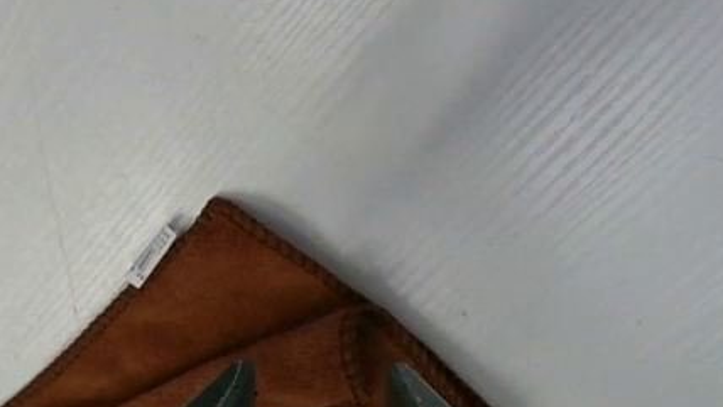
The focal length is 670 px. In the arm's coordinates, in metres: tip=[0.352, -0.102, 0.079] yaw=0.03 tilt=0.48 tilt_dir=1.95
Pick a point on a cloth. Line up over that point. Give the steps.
Cloth: pixel (233, 296)
Spot straight below the gripper: (359, 267)
Error right in the image ≈ -0.042 m
Error up in the image ≈ -0.013 m
Image right, in the arm's axes = (cos(yaw), sin(yaw)) = (cos(0.03), sin(0.03)) = (1.000, 0.030)
Image up, in the arm's axes = (-sin(yaw), cos(yaw)) = (-0.030, 1.000)
Move = error right × image right + error up × image up = -0.042 × (1.000, 0.030) + (-0.013) × (-0.030, 1.000) = (-0.042, -0.014) m
New position = tip + move = (0.352, -0.102) + (-0.042, -0.014) = (0.310, -0.116) m
Length of the move = √((-0.042)² + (-0.014)²) = 0.044 m
Lined up to begin with (within 0.02 m)? 0.044 ≥ 0.02, so no
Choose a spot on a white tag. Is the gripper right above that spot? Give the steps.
White tag: pixel (163, 242)
Spot straight below the gripper: (359, 267)
Error right in the image ≈ -0.064 m
Error up in the image ≈ 0.006 m
Image right, in the arm's axes = (cos(yaw), sin(yaw)) = (cos(0.03), sin(0.03)) = (1.000, 0.030)
Image up, in the arm's axes = (-sin(yaw), cos(yaw)) = (-0.030, 1.000)
Move = error right × image right + error up × image up = -0.064 × (1.000, 0.030) + 0.006 × (-0.030, 1.000) = (-0.064, 0.004) m
New position = tip + move = (0.352, -0.102) + (-0.064, 0.004) = (0.288, -0.098) m
Length of the move = √((-0.064)² + 0.004²) = 0.064 m
Lined up (within 0.02 m)? 0.064 ≥ 0.02, so no
